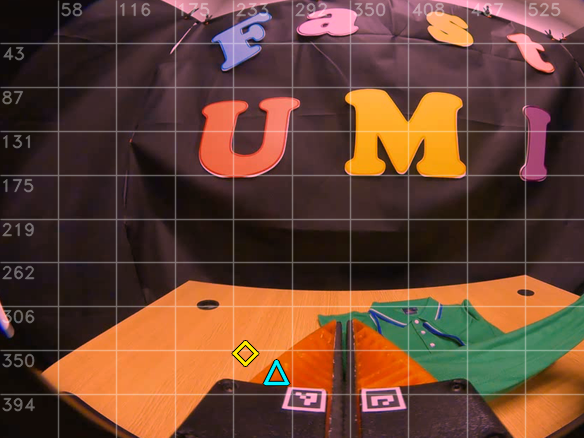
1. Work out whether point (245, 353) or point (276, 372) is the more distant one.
point (245, 353)
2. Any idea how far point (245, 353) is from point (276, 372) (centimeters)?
~28.5 cm
